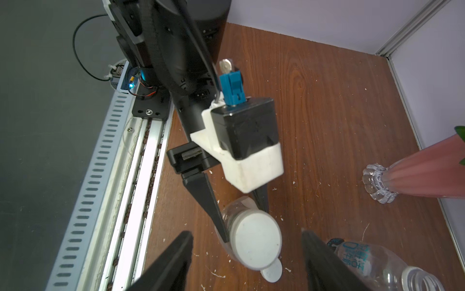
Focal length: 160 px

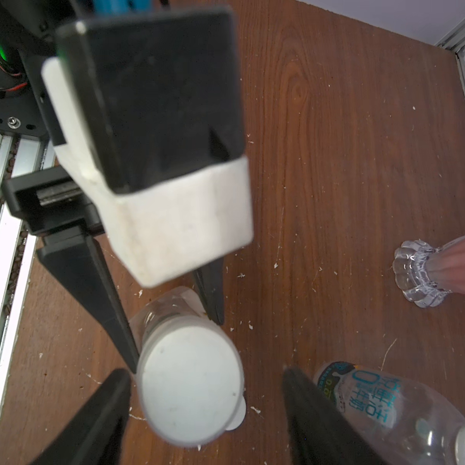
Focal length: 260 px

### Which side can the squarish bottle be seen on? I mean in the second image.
Right.

